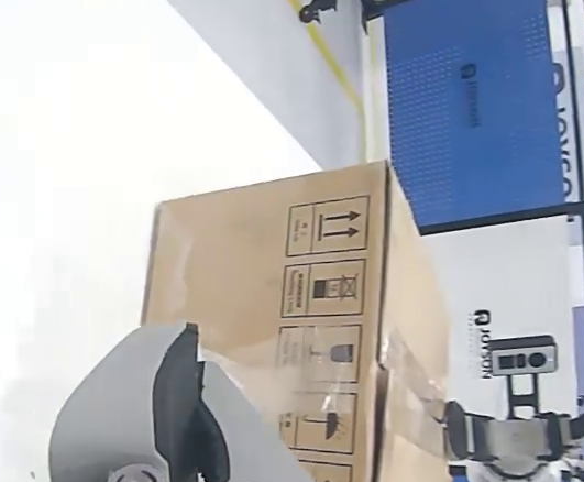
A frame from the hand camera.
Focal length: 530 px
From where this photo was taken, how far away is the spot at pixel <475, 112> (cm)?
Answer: About 344.5 cm
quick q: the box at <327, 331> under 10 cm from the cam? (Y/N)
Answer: N
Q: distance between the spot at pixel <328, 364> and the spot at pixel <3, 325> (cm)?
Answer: About 17.4 cm
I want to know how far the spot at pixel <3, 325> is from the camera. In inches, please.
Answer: About 9.7 in
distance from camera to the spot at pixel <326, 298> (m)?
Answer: About 0.307 m
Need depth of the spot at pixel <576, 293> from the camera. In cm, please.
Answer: About 299.7 cm
